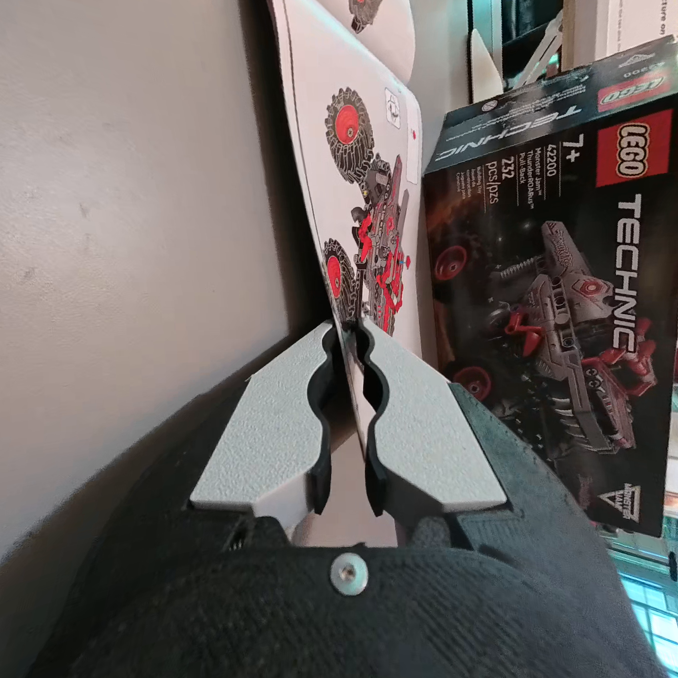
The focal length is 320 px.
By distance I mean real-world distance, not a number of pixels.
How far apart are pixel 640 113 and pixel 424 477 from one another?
225 millimetres

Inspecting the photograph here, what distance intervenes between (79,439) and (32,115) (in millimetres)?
73

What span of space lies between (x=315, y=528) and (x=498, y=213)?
0.715 ft

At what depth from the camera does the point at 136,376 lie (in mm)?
89

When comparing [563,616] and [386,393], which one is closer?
[563,616]

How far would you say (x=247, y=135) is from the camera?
11.8cm

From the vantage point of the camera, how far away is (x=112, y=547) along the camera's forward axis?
0.056 meters

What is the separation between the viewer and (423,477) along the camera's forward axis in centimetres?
6.7

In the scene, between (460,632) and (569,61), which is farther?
(569,61)

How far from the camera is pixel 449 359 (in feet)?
0.853

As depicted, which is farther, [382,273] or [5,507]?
[382,273]

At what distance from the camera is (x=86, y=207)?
0.081 m

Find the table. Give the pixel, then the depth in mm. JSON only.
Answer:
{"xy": [89, 173], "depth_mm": 82}

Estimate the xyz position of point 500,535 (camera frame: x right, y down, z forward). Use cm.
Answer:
(2.9, 3.6, 5.6)

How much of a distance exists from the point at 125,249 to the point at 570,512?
0.390ft

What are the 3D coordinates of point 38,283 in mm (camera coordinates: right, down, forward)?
(-66, -12, 74)

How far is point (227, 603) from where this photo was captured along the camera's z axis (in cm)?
4.6

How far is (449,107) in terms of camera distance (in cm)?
28.5
